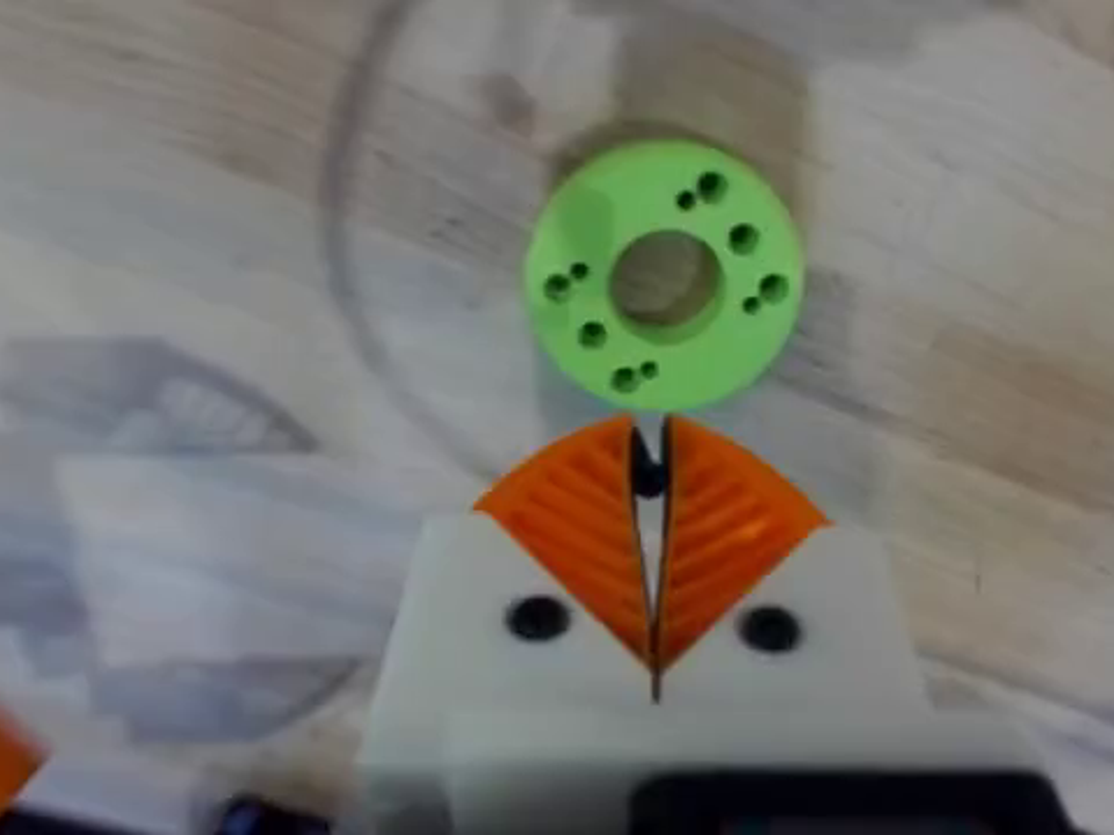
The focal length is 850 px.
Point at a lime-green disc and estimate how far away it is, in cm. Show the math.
Location: (660, 186)
Edges: (525, 276), (801, 276)
Apparent size = 801 - 525 = 276 px
Actual size ≈ 8.9 cm
Depth = focal length × actual size / apparent size = 850 × 8.9 / 276 = 27.4 cm
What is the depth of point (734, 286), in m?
0.28
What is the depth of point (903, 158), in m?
0.28
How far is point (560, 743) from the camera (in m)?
0.11
